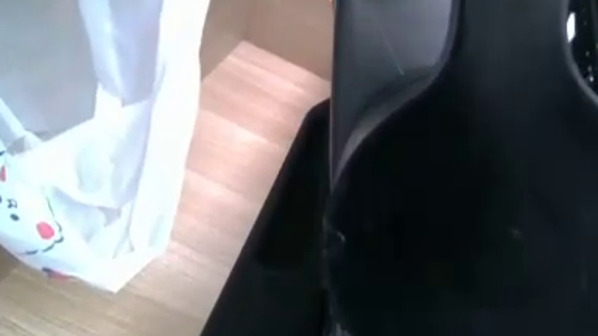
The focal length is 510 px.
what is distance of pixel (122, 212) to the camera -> Maybe 412 mm.
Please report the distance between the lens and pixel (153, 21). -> Close to 436 mm.
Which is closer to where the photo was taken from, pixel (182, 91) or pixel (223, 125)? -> That's pixel (182, 91).
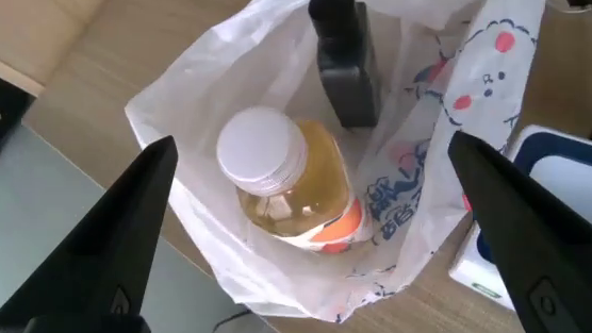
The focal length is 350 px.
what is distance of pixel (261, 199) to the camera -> Maybe 174 mm.
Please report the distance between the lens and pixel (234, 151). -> Close to 158 mm.
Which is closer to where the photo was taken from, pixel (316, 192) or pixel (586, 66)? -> That's pixel (316, 192).
